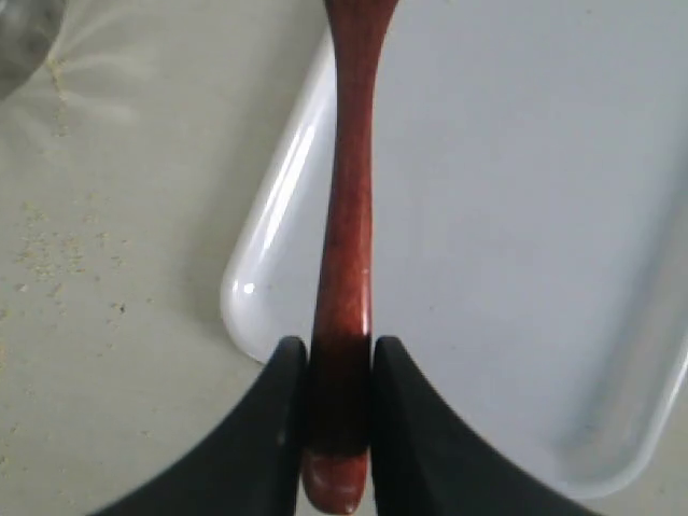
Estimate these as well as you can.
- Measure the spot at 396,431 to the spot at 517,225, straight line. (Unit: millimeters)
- 179 millimeters.
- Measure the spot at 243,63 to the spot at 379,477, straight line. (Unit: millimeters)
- 229 millimeters.
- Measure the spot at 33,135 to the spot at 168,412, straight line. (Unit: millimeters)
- 166 millimeters.
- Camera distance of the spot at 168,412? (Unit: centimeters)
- 26.4 centimeters.
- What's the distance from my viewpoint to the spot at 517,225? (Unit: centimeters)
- 24.2 centimeters.
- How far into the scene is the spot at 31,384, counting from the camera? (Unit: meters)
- 0.276 meters.
